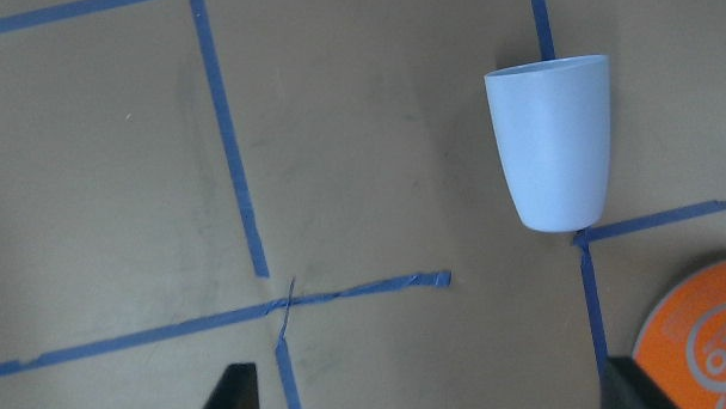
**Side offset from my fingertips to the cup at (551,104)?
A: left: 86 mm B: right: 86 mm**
B

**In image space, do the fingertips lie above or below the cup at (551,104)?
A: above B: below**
B

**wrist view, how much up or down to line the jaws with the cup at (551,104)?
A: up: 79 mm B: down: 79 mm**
A

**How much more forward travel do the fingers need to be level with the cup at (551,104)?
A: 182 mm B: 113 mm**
A

